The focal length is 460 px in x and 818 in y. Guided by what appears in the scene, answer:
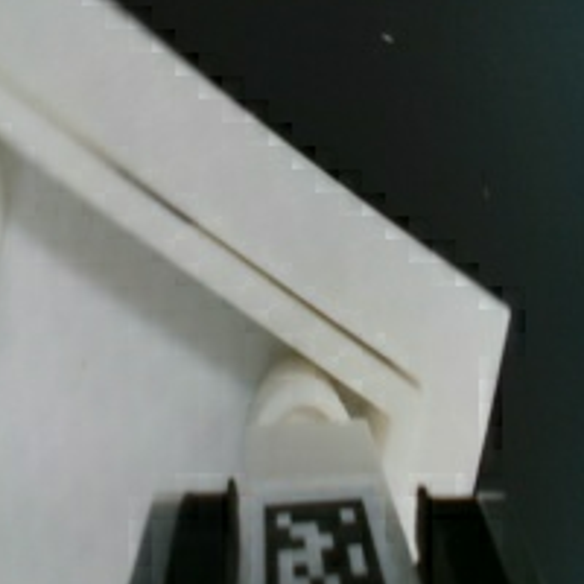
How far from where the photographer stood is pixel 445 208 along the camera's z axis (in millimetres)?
154

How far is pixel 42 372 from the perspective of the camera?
144 mm

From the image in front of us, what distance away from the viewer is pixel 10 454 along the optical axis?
144 millimetres

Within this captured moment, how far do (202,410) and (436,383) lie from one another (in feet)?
0.23

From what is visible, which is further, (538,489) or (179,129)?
(538,489)

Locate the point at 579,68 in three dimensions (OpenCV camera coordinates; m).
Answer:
(0.098, -0.043, 0.156)

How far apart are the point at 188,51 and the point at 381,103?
0.206ft

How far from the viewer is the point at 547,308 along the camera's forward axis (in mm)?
158

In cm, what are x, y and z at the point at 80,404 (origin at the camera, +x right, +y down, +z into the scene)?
(-6.6, 2.0, 14.5)

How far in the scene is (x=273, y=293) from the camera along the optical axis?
122 millimetres

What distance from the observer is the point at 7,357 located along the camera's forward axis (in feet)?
0.47

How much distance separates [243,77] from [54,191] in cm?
6.1

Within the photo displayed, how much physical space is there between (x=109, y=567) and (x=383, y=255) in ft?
0.33

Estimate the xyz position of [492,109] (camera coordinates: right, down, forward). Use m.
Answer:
(0.067, -0.034, 0.154)

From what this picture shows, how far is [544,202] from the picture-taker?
0.16m

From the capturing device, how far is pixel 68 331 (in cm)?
14.4

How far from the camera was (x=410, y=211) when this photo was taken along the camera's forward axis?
0.15 m

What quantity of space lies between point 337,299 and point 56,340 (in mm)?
87

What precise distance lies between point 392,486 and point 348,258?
0.121 feet

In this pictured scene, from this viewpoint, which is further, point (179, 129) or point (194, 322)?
point (194, 322)

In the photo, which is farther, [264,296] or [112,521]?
[112,521]
